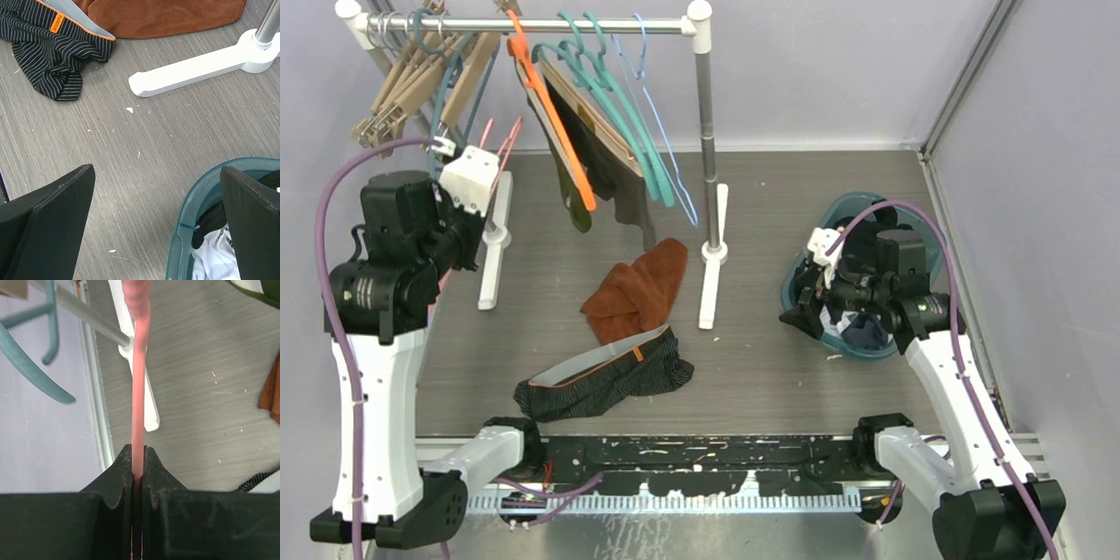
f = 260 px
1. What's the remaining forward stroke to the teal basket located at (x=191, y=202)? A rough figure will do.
Approx. 32 millimeters
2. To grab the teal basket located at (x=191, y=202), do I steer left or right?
Right
